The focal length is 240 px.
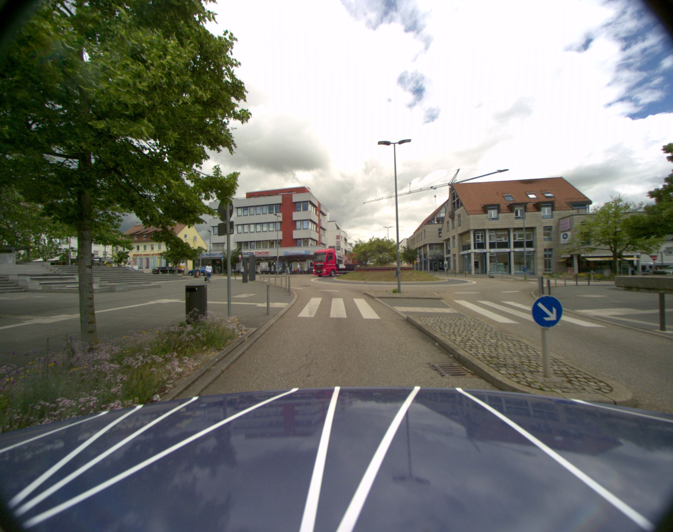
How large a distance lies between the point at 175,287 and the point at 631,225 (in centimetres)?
3566

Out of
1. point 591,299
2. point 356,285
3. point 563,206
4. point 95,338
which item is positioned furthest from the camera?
point 563,206

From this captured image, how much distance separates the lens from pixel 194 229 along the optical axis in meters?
4.46

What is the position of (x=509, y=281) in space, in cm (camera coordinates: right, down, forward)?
(1875, 146, 2583)

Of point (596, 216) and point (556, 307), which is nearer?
point (556, 307)

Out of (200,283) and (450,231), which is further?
(450,231)

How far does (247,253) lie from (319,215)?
17.6 metres

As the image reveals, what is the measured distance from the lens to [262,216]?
4790 cm

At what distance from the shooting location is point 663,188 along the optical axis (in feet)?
58.1

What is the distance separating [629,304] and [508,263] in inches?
1532

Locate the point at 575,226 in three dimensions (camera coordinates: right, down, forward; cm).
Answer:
(3293, -586, 3275)

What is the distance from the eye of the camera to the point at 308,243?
52541 millimetres

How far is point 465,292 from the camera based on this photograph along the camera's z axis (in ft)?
51.7

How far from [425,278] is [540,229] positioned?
25.8 m

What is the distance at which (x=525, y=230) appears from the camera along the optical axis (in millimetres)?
36272

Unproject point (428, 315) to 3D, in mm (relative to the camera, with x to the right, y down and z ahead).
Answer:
(3131, 1630, 8182)

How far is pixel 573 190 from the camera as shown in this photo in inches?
1518

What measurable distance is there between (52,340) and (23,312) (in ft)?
16.6

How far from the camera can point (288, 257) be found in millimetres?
44712

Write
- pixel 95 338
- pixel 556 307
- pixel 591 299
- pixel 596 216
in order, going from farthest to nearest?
1. pixel 596 216
2. pixel 591 299
3. pixel 556 307
4. pixel 95 338

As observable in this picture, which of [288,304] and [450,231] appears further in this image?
[450,231]

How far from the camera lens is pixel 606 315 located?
807cm

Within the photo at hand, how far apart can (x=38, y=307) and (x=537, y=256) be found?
4939 cm
